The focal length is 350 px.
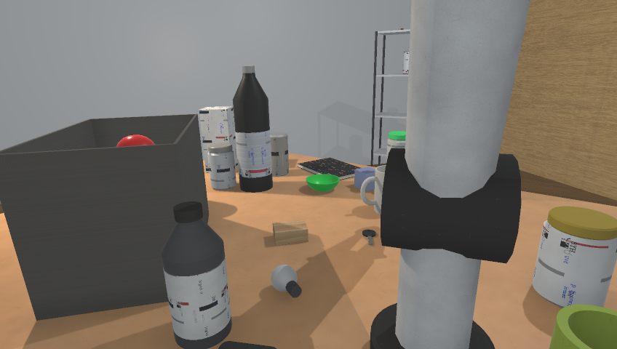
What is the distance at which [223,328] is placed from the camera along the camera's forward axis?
0.410 meters

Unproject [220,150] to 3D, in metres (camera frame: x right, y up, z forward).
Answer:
(-0.224, 0.060, 0.886)

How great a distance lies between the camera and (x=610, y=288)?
491mm

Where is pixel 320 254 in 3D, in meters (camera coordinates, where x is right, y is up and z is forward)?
(0.020, -0.137, 0.595)

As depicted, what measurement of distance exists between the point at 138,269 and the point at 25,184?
0.164 metres

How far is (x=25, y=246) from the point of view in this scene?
42.2 cm

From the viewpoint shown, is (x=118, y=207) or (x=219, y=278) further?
(x=118, y=207)

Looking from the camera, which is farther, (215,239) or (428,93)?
(215,239)

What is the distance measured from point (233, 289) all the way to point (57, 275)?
8.77 inches

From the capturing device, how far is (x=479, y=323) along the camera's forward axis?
0.431 m

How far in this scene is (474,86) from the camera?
0.746 ft

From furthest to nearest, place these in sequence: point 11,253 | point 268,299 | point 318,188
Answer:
point 318,188
point 11,253
point 268,299

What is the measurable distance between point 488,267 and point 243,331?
38.5 centimetres

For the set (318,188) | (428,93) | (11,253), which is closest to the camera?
(428,93)

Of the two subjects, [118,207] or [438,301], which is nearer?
[438,301]

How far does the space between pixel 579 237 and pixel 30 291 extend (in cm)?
68.2

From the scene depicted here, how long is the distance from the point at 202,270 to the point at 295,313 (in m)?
0.148

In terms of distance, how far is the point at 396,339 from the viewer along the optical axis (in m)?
0.362

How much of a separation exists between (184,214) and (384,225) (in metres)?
0.208

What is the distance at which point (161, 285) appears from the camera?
1.556 feet

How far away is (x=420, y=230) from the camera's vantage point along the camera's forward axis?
0.949ft

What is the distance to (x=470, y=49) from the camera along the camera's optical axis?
0.709 ft

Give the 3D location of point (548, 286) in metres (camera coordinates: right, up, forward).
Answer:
(0.315, -0.147, 0.458)
